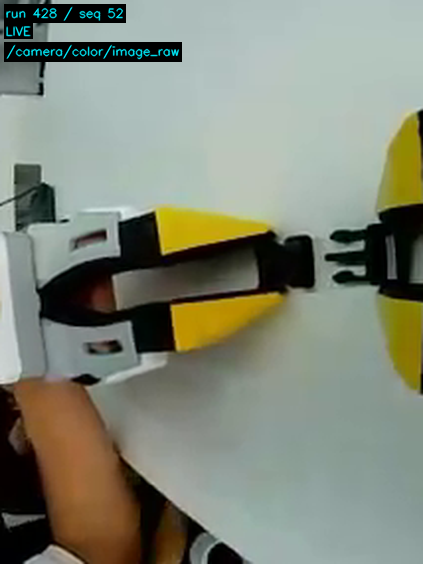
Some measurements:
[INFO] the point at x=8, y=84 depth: 3662 millimetres
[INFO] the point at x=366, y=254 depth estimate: 133 millimetres
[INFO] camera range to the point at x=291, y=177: 161 millimetres
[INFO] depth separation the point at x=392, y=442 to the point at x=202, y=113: 82 millimetres
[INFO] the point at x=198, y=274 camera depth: 225 millimetres
